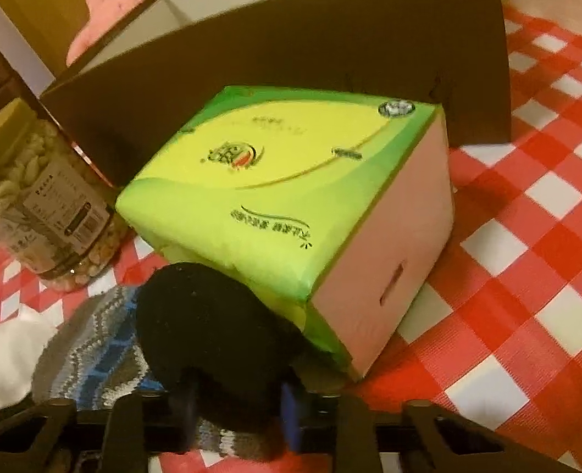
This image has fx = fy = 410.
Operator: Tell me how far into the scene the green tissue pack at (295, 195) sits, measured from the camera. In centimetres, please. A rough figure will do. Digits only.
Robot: 14
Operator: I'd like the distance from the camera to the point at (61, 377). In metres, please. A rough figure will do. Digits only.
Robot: 0.18
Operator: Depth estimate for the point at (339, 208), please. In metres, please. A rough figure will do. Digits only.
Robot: 0.13
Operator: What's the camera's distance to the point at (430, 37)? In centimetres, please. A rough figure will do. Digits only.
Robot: 19
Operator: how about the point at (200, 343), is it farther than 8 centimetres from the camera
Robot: yes
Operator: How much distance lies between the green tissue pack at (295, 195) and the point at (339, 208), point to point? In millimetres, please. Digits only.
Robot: 18
